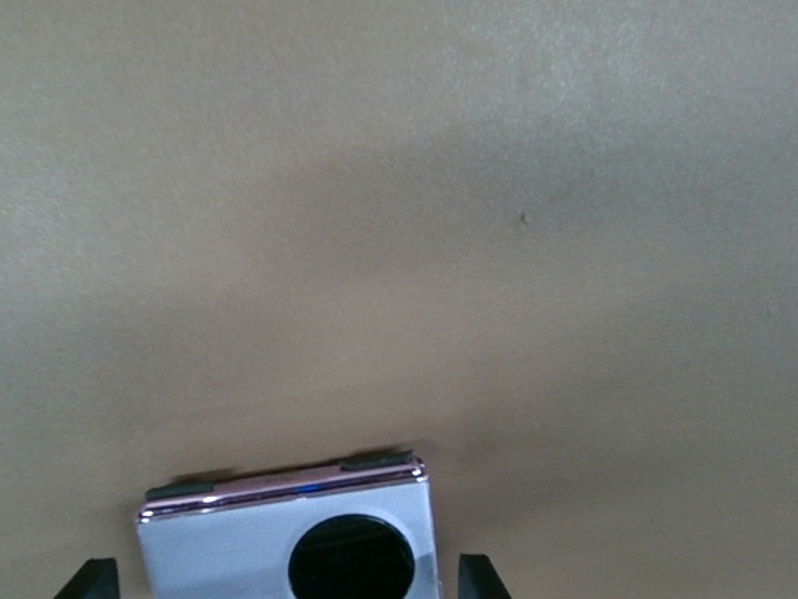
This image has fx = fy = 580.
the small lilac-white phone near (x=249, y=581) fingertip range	2 cm
